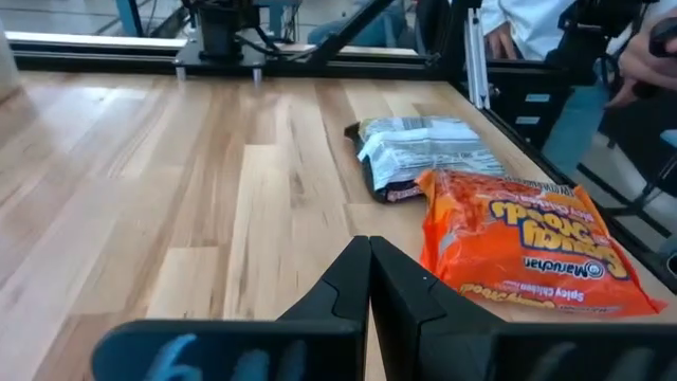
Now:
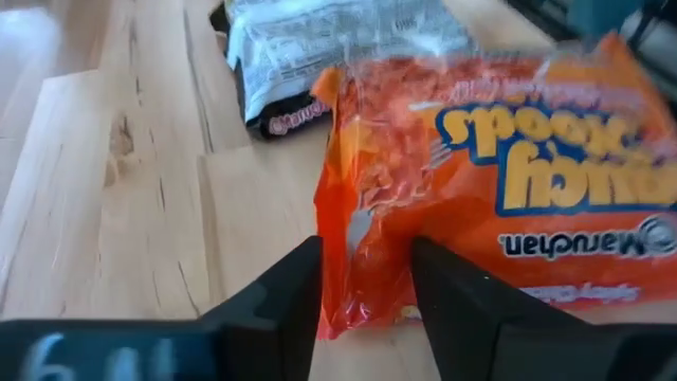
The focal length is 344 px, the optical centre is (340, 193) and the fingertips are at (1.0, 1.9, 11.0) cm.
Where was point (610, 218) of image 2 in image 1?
[571, 257]
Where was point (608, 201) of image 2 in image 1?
[571, 250]
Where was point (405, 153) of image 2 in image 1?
[474, 214]
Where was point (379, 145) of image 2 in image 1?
[461, 207]
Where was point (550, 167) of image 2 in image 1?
[543, 231]
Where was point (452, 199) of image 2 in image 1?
[496, 236]
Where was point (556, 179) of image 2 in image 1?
[547, 236]
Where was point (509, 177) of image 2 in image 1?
[525, 231]
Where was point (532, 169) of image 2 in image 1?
[535, 230]
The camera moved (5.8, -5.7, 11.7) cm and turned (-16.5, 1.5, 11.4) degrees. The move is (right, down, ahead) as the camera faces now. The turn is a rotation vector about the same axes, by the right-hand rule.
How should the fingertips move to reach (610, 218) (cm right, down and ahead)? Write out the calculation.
Match in image 1: (571, 257)
Lens distortion: small
With the camera's turn undone = (571, 257) rotated by (16.5, -1.5, -11.4) degrees = (558, 112)
Parallax in y = 112 - 218 = -106 px
Pixels from centre = 112 - 193 = -81 px
Depth = (focal length * move down - pixels from centre * move ahead) / parallax = (344 * (-5.7) - (-81) * 11.7) / (-106) = (-1960.8 - (-947.7)) / (-106) = -1013.1 / (-106) = 9.6 cm
Right of the camera = (x - centre x) * depth / focal length = (610 - 340) * 9.6 / 344 = 7.5 cm
Down from the camera = (y - centre y) * depth / focal length = (218 - 193) * 9.6 / 344 = 0.7 cm
Offset = (right, down, depth) - fingertips = (7.5, 0.7, 9.6) - (1.0, 1.9, 11.0) = (6.5, -1.2, -1.4) cm
Between the fingers? no
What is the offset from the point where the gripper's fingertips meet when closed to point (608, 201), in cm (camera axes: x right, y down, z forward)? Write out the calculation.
Match in image 1: (571, 250)
Lens distortion: small
With the camera's turn undone = (571, 250) rotated by (16.5, -1.5, -11.4) degrees = (558, 105)
Parallax in y = 105 - 201 = -96 px
Pixels from centre = 105 - 193 = -88 px
Depth = (focal length * move down - pixels from centre * move ahead) / parallax = (344 * (-5.7) - (-88) * 11.7) / (-96) = (-1960.8 - (-1029.6)) / (-96) = -931.2 / (-96) = 9.7 cm
Right of the camera ~ 7.7 cm
Down from the camera ~ 0.2 cm
Offset = (right, down, depth) - fingertips = (7.7, 0.2, 9.7) - (1.0, 1.9, 11.0) = (6.7, -1.7, -1.3) cm
Between the fingers? no
